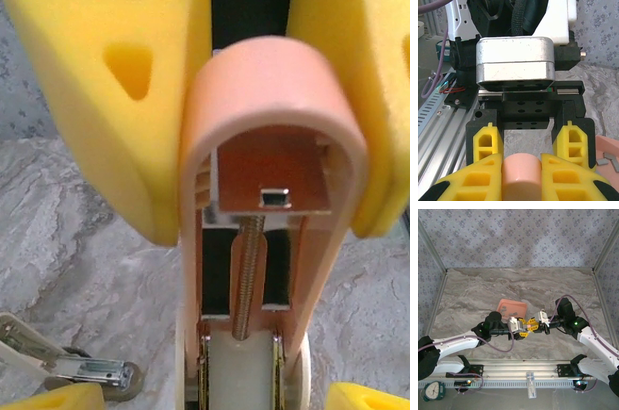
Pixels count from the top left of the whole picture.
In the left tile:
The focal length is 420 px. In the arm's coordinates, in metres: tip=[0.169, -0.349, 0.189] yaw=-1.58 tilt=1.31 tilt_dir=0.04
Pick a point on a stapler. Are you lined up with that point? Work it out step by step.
Stapler: at (272, 101)
Where the gripper would land, going straight down: (213, 407)
Gap right in the image ≈ 0.018 m
Gap up in the image ≈ -0.007 m (as if seen from straight overhead; perspective puts the point's pixel above the landing spot)
Image right, in the arm's axes = (cos(yaw), sin(yaw)) = (cos(-1.58), sin(-1.58)) = (-0.009, -1.000)
Image up, in the arm's axes = (-sin(yaw), cos(yaw)) = (1.000, -0.009)
Move = gap right · image right + gap up · image up = 0.018 · (-0.009, -1.000) + (-0.007) · (1.000, -0.009) = (-0.007, -0.018) m
New position = tip + move = (0.169, -0.349) + (-0.007, -0.018) = (0.162, -0.367) m
Length of the move = √((-0.007)² + (-0.018)²) = 0.019 m
Lined up (within 0.02 m)? 0.019 < 0.02, so yes
